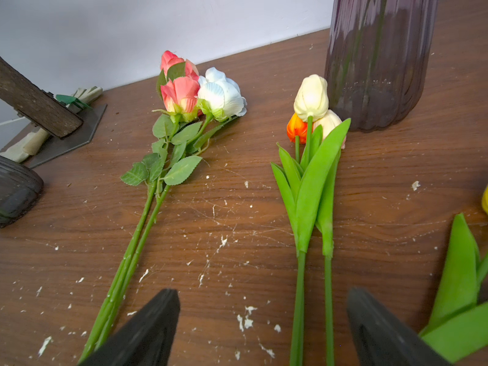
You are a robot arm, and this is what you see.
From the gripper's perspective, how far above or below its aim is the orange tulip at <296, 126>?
Up 3.6 centimetres.
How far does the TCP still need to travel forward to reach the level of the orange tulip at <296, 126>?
18.4 centimetres.
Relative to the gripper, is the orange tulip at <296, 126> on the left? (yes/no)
No.
